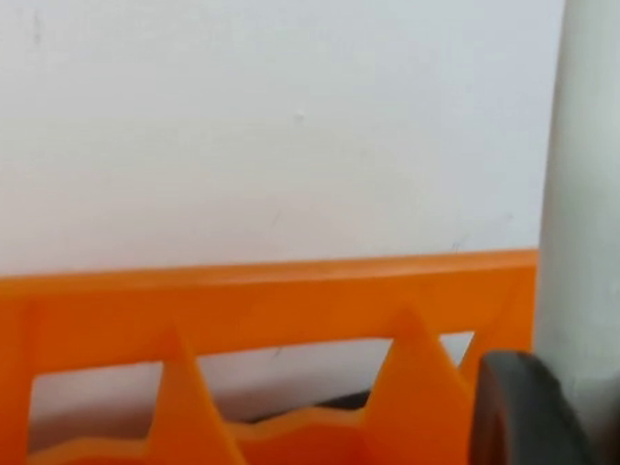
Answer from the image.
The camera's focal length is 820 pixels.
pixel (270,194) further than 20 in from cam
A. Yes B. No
B. No
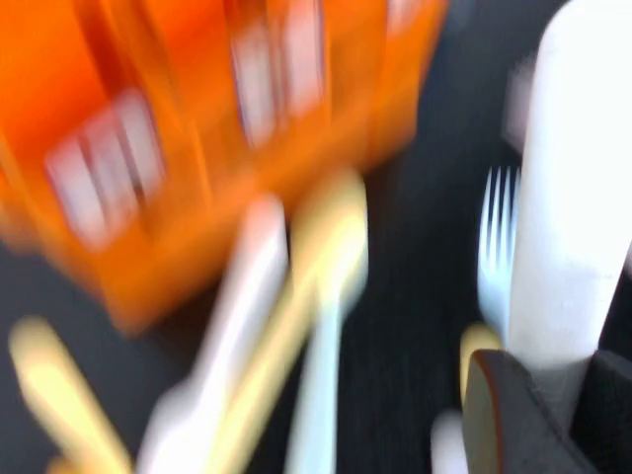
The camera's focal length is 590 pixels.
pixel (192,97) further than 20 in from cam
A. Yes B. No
B. No
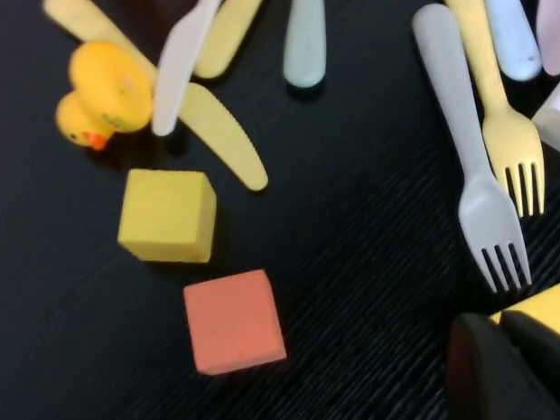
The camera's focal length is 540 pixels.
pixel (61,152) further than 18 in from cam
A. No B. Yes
A. No
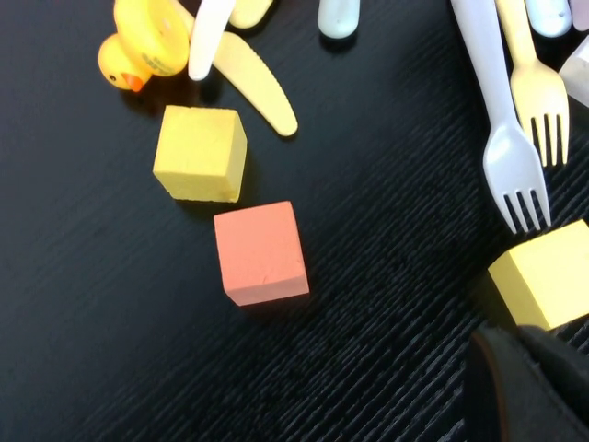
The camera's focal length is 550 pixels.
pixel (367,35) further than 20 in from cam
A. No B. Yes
A. No
